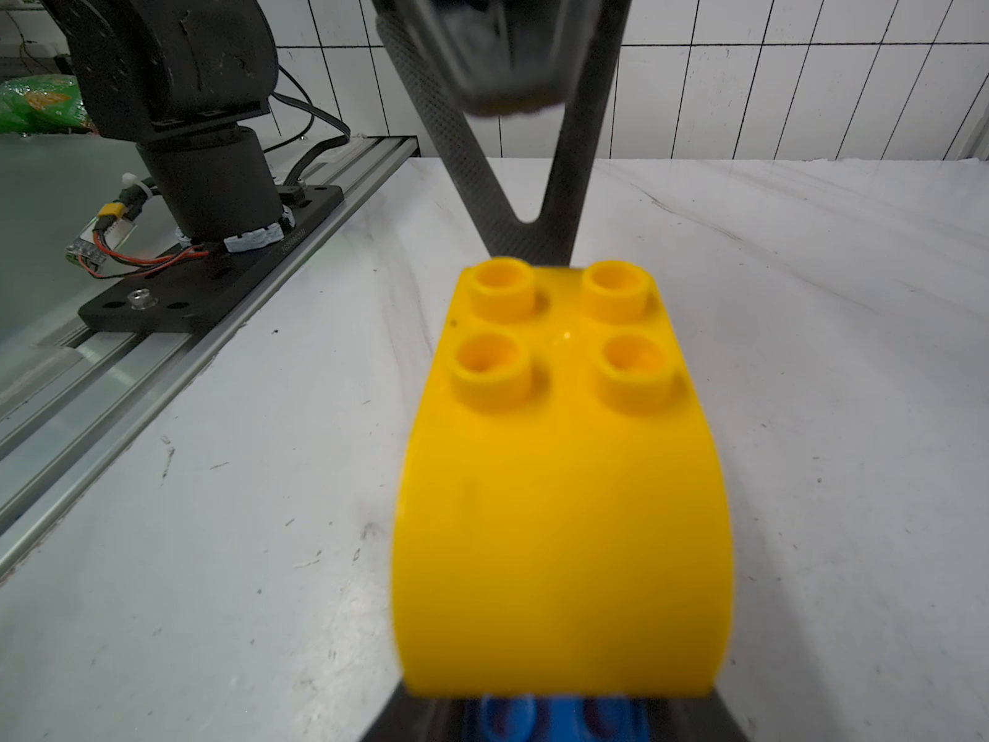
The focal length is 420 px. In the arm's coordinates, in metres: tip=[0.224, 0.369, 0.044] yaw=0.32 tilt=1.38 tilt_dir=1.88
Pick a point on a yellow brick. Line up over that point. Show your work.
Yellow brick: at (566, 388)
Where the gripper would land: (554, 608)
Offset right in the picture ≈ -0.003 m
Offset up in the picture ≈ -0.005 m (measured in the arm's xy plane; from this camera angle, the point appears above the landing spot)
Picture right, in the arm's axes = (cos(yaw), sin(yaw)) = (cos(0.32), sin(0.32)) = (0.949, 0.315)
Picture up, in the arm's axes = (-sin(yaw), cos(yaw)) = (-0.315, 0.949)
Move = offset right × picture right + offset up × picture up = -0.003 × (0.949, 0.315) + (-0.005) × (-0.315, 0.949) = (-0.001, -0.006) m
Goal = tip + move = (0.224, 0.369) + (-0.001, -0.006) = (0.223, 0.363) m
Length of the move = √((-0.001)² + (-0.006)²) = 0.006 m
Lined up already (within 0.02 m)? 0.006 < 0.02, so yes
